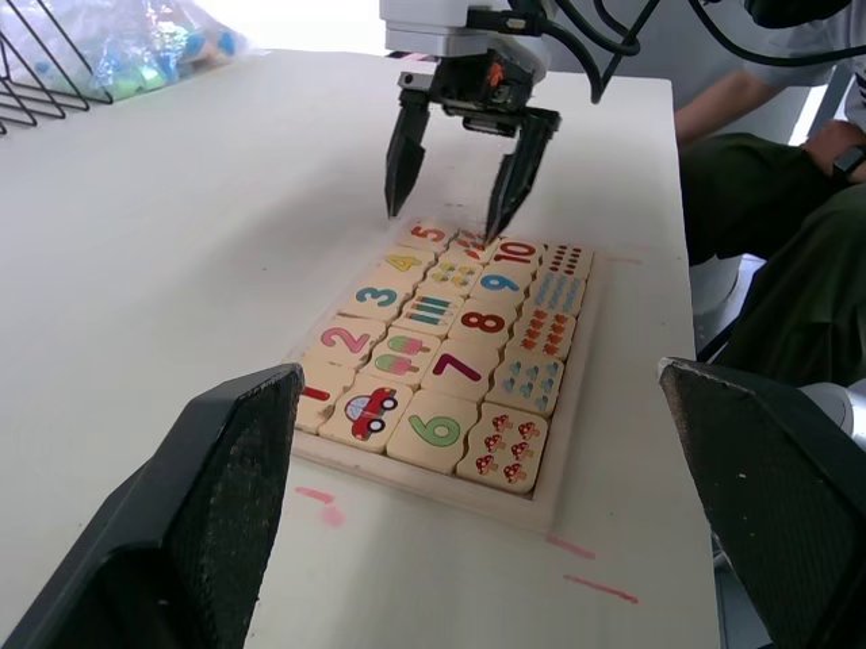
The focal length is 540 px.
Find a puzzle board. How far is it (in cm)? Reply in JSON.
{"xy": [455, 350], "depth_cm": 24.8}
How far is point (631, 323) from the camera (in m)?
0.274
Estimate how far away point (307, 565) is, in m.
0.170
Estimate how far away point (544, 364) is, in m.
0.241
